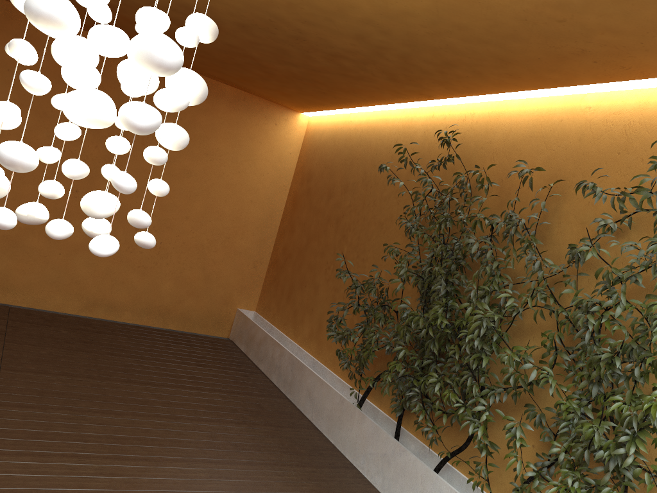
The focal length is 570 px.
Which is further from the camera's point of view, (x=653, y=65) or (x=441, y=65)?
(x=441, y=65)

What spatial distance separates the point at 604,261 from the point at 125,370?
157 inches

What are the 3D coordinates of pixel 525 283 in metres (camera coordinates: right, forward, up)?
(1.20, 3.46, -0.22)

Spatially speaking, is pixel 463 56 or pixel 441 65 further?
pixel 441 65

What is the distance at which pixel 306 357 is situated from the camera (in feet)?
19.4

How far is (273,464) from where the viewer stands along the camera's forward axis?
4.03 m

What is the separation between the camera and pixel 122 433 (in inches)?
152

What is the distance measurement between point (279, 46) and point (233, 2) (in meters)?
0.77

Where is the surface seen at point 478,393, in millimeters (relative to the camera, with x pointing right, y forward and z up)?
(938, 3564, -922)

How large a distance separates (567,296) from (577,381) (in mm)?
598

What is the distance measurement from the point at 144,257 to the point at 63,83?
6.70 feet

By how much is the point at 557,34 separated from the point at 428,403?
97.2 inches

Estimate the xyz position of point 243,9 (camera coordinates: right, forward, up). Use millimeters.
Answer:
(-578, 3865, 1611)

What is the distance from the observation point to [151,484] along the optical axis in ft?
10.9

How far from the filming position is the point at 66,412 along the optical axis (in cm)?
393

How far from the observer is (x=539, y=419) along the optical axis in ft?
10.6

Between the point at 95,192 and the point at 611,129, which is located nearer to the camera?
the point at 95,192

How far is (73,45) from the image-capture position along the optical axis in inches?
75.3

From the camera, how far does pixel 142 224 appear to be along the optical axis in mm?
1829

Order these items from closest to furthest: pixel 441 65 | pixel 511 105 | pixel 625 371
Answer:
pixel 625 371 → pixel 441 65 → pixel 511 105

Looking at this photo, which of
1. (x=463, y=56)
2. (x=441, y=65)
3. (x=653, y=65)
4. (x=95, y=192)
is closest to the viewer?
(x=95, y=192)

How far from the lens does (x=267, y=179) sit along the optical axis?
281 inches

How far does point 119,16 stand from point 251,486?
4018 mm
